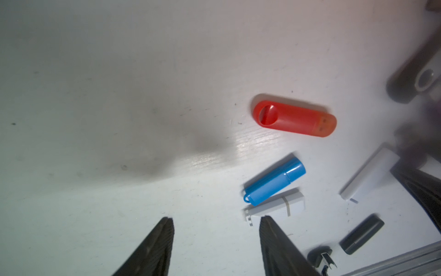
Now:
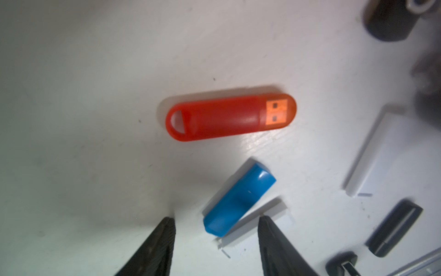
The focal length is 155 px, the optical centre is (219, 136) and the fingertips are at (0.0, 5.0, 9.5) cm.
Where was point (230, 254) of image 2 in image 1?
[253, 223]
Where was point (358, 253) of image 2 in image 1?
[333, 249]
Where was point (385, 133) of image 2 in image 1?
[379, 161]
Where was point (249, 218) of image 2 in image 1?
[278, 196]
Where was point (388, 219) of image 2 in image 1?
[360, 226]
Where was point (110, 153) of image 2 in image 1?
[206, 120]
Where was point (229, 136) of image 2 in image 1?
[291, 132]
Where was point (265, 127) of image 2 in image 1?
[313, 133]
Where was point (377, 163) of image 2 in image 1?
[368, 180]
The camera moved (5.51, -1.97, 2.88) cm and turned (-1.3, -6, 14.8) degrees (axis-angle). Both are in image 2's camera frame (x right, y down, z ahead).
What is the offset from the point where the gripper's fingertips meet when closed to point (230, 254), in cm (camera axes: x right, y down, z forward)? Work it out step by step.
Match in image 1: (253, 223)
Lens distortion: small
Corrected for the turn = (253, 223) rotated by (1.3, 6, -14.8) degrees = (291, 208)
Disparity in x = 291 − 230 = 61 px
Pixels from centre = 291 − 219 = 72 px
Depth = (focal length × move right − pixels from centre × move ahead) ÷ disparity = (155 × 5.51 − 72 × 2.88) ÷ 61 = (854.05 − 207.36) ÷ 61 = 646.69 ÷ 61 = 10.6 cm
Right of the camera ≈ 0.7 cm
Down from the camera ≈ 7.6 cm
Offset = (right, down, depth) − fingertips = (0.7, 7.6, 10.6) − (0.0, 5.0, 9.5) = (0.7, 2.6, 1.1) cm
Would closing now pinch that exact spot? no
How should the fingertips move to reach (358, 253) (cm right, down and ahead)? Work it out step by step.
Match in image 1: (333, 249)
Lens distortion: small
Corrected for the turn = (333, 249) rotated by (1.3, 6, -14.8) degrees = (386, 217)
Disparity in y = 217 − 253 = -36 px
Pixels from centre = 217 − 136 = 81 px
Depth = (focal length × move down − pixels from centre × move ahead) ÷ disparity = (155 × (-1.97) − 81 × 2.88) ÷ (-36) = (-305.35 − 233.28) ÷ (-36) = -538.63 ÷ (-36) = 15.0 cm
Right of the camera ≈ 13.6 cm
Down from the camera ≈ 10.7 cm
Offset = (right, down, depth) − fingertips = (13.6, 10.7, 15.0) − (0.0, 5.0, 9.5) = (13.6, 5.7, 5.5) cm
Would closing now pinch that exact spot? no
